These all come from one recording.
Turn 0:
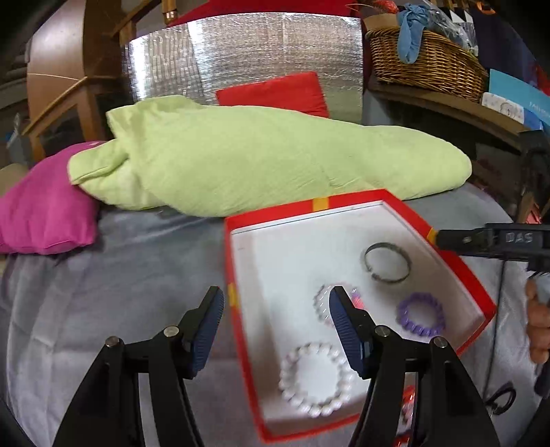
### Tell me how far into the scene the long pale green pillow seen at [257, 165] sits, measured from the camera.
~284 mm

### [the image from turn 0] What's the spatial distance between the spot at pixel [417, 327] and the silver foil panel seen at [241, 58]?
~938 mm

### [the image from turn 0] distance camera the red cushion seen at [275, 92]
~663 mm

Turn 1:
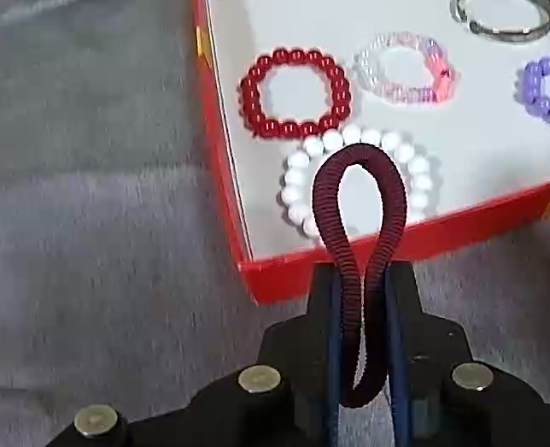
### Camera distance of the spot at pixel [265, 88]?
~269 mm

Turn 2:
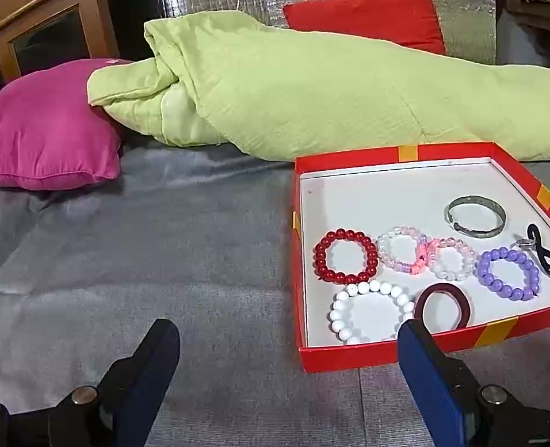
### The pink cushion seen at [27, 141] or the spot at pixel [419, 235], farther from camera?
the pink cushion seen at [27, 141]

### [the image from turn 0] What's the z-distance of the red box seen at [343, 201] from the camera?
~313 mm

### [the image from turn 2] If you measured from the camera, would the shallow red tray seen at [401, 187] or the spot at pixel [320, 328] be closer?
the spot at pixel [320, 328]

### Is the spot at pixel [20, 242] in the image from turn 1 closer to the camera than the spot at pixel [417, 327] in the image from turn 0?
no

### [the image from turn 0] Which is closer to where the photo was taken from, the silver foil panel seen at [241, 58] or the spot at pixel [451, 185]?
the spot at pixel [451, 185]

